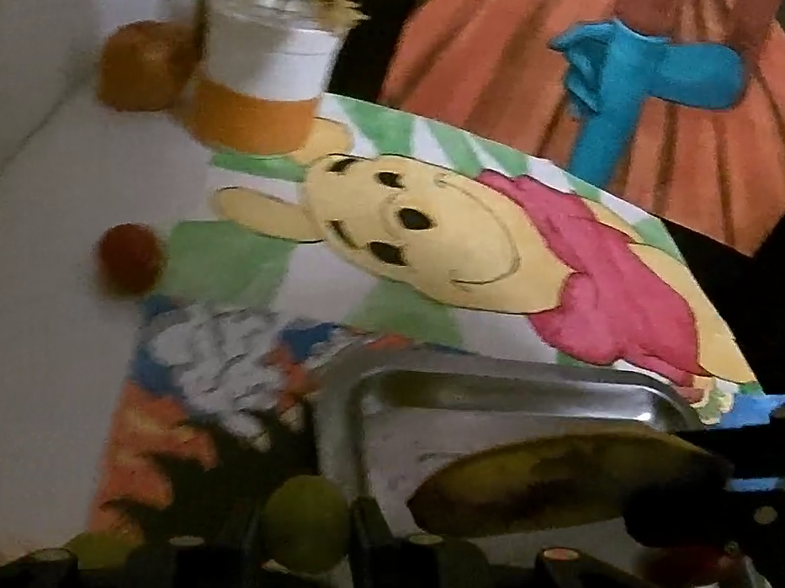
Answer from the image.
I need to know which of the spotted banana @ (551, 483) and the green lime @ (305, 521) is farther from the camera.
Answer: the spotted banana
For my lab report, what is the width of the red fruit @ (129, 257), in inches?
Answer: 1.2 inches
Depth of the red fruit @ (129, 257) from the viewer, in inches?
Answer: 10.5 inches
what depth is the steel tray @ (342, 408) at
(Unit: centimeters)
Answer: 24.7 centimeters
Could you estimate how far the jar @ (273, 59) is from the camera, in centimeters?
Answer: 32.9 centimeters
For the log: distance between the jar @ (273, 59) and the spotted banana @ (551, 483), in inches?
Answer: 10.7 inches
